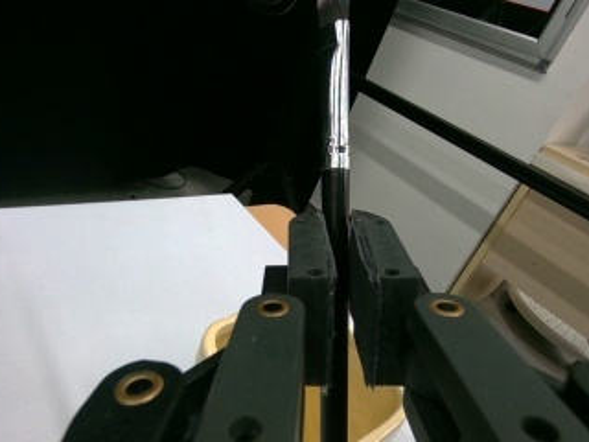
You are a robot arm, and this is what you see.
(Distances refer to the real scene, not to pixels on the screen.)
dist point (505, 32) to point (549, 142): 0.352 m
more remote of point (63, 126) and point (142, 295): point (63, 126)
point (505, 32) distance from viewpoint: 1.159 m
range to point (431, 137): 1.387 m
